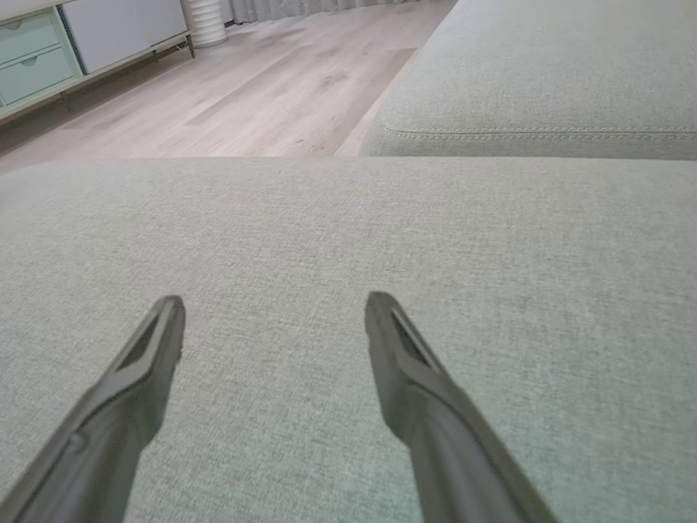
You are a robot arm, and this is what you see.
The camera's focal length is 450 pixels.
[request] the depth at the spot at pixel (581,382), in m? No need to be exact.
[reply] The spot at pixel (581,382) sits about 0.17 m away.
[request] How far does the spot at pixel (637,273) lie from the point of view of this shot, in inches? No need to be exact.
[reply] The depth is 8 in.
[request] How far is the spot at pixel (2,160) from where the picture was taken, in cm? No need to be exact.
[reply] I'd estimate 164 cm.
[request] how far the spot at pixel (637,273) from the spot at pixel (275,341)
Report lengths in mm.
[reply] roughly 158 mm
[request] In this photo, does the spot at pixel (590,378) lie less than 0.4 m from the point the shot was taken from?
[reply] Yes.
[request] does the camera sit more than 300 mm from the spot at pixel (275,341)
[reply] No.
